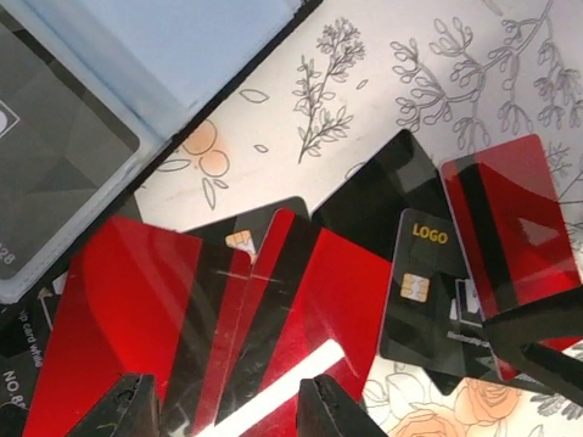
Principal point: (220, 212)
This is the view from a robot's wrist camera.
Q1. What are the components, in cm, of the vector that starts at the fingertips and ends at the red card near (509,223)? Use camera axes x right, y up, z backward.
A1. [11.1, 3.0, -10.9]

